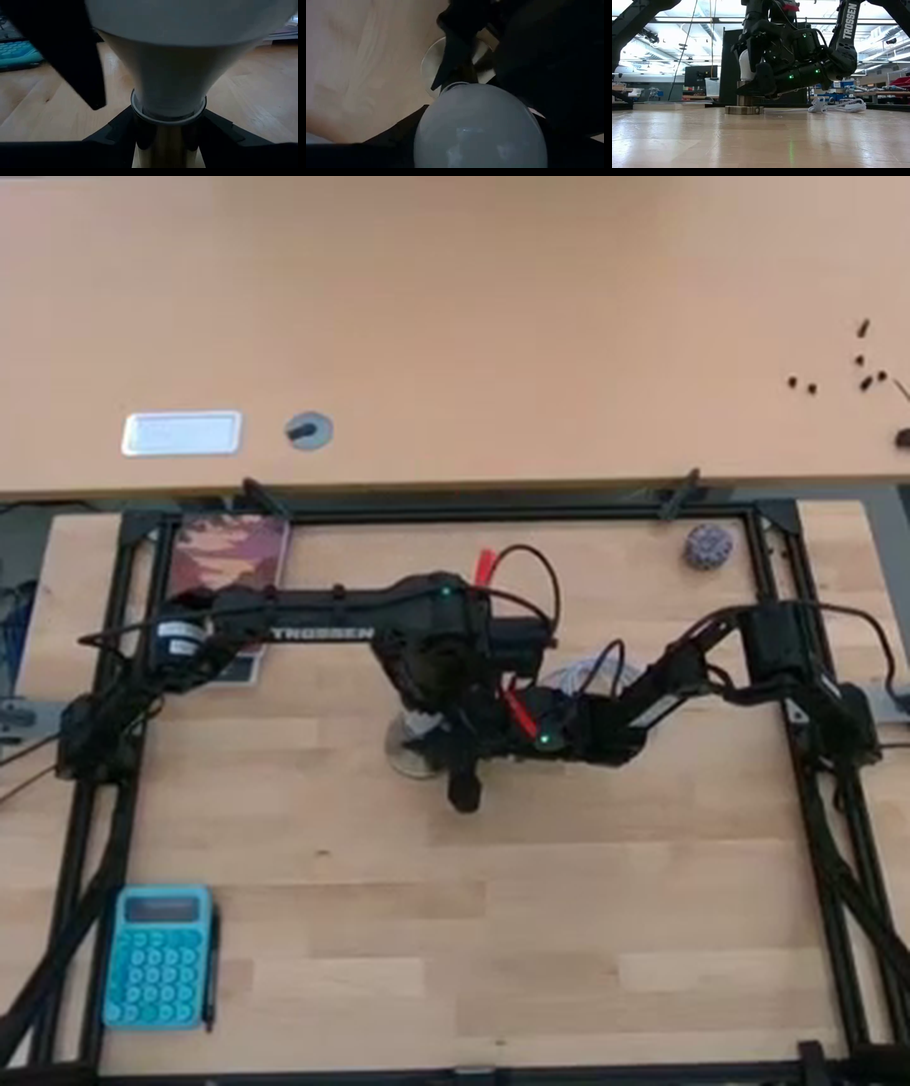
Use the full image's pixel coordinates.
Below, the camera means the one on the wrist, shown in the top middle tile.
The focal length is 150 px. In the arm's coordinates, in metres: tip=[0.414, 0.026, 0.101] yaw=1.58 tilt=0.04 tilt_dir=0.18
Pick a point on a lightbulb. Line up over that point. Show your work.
Lightbulb: at (480, 128)
Going straight down, the gripper lands at: (470, 111)
Offset right in the picture ≈ 0.000 m
Offset up in the picture ≈ 0.016 m, after correcting for the viewing angle (in raw pixels, the point is below the landing spot)
Picture right, in the arm's axes = (cos(yaw), sin(yaw)) = (cos(1.58), sin(1.58)) = (-0.009, 1.000)
Picture up, in the arm's axes = (-sin(yaw), cos(yaw)) = (-1.000, -0.009)
Move = offset right * picture right + offset up * picture up = 0.000 * (-0.009, 1.000) + 0.016 * (-1.000, -0.009) = (-0.016, 0.000) m
Target = tip + move = (0.414, 0.026) + (-0.016, 0.000) = (0.398, 0.026) m
Length of the move = sqrt((-0.016)^2 + 0.000^2) = 0.016 m
Lined up before moving (within 0.02 m)? 0.016 < 0.02, so yes
